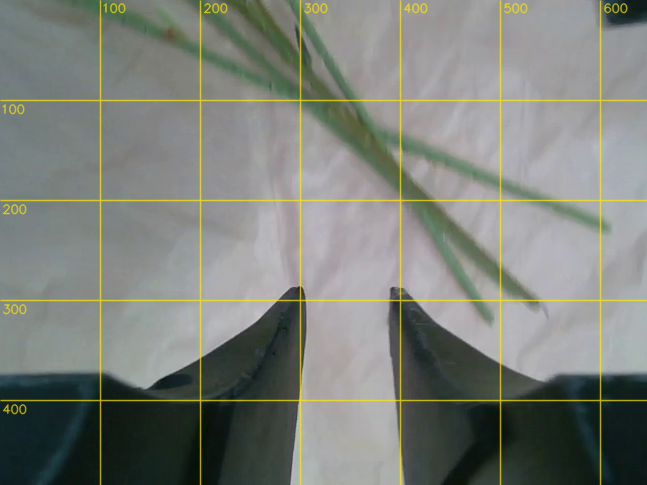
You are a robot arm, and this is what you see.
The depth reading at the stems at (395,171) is 0.227 m.
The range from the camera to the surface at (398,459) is 0.265 m.
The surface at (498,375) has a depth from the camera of 0.074 m.
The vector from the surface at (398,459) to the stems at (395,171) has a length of 0.177 m.
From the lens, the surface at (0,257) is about 0.225 m away.
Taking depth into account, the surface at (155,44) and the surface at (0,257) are 0.130 m apart.
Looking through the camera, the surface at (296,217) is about 0.229 m away.
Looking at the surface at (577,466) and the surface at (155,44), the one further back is the surface at (155,44).
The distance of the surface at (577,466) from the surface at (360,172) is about 0.201 m.
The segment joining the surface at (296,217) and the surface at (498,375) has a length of 0.165 m.
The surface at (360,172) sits 0.226 m from the camera.
